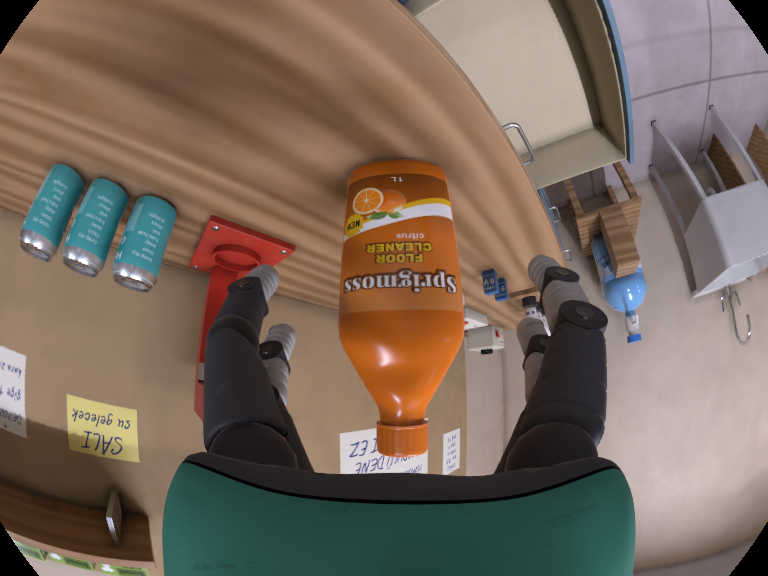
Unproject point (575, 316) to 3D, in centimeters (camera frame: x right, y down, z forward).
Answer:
(5.8, 0.9, 6.7)

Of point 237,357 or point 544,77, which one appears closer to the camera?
point 237,357

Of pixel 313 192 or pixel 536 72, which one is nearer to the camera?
pixel 313 192

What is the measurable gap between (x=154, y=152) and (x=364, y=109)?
0.22 metres

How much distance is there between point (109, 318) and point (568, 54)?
1054 millimetres

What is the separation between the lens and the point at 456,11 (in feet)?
0.94

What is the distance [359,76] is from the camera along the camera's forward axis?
15.3cm

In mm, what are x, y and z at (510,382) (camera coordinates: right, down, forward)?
(843, 630, 1595)

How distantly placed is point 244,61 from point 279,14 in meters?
0.04

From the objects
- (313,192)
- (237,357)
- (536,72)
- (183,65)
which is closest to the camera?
(237,357)

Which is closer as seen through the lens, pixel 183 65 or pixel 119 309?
pixel 183 65

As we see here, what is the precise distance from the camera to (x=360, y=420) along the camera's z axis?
0.72 meters

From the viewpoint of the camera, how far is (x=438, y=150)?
224mm

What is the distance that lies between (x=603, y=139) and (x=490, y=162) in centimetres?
56.3

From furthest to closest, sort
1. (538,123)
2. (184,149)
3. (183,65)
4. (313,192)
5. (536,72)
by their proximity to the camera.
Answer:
(538,123) > (536,72) > (313,192) > (184,149) > (183,65)

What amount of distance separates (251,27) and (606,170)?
1.90 metres

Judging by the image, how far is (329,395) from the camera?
2.202 ft

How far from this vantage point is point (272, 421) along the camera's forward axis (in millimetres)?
48

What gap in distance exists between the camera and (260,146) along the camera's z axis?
210mm

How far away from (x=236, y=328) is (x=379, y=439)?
0.476 feet

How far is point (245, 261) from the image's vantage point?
0.42 meters

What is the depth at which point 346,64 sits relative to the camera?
0.466 ft

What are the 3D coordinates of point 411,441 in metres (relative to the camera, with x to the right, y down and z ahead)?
(0.019, 0.107, 0.167)
